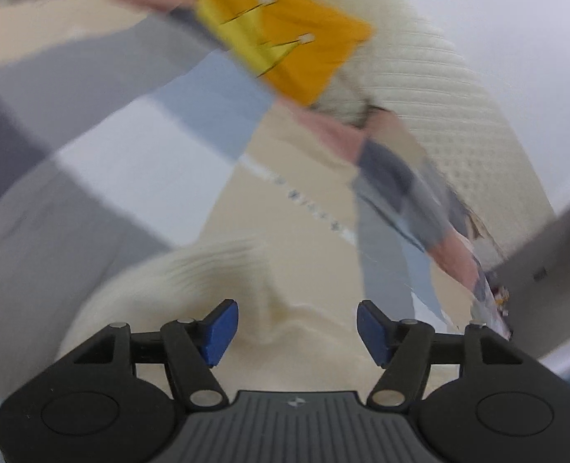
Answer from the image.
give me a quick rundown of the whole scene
A black gripper with blue fingertips is over a crumpled off-white cloth. Behind it is a fabric surface with large blocks of grey, white, blue, beige and muted red. There's something bright yellow at the top, and the background on the right is blurry.
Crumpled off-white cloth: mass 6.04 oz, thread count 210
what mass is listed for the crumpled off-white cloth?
6.04 oz
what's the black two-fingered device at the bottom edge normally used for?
Gripping and picking up objects
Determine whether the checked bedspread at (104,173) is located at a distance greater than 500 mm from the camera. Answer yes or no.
No
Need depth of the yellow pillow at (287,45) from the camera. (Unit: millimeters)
705
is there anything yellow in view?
Yes, near the top
